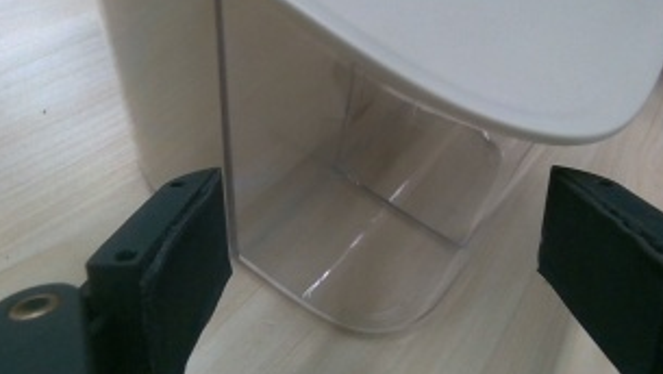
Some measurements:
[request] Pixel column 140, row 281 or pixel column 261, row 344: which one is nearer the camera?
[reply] pixel column 140, row 281
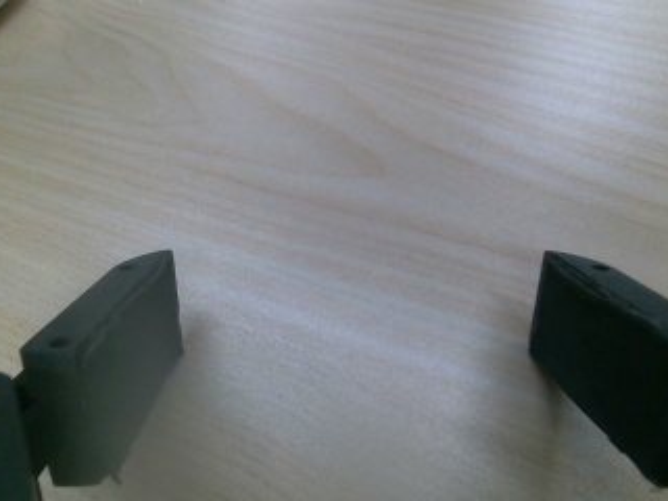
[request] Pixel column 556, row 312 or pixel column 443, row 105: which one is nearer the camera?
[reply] pixel column 556, row 312
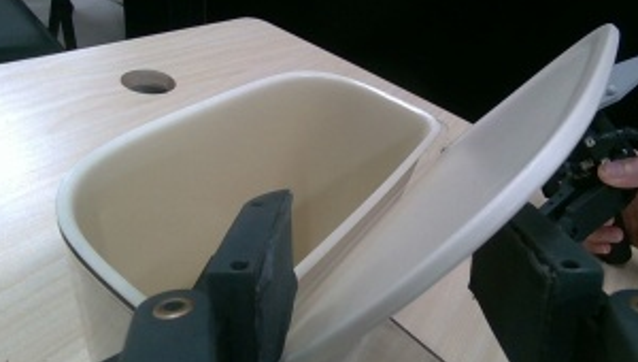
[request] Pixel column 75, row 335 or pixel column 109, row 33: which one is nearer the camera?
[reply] pixel column 75, row 335
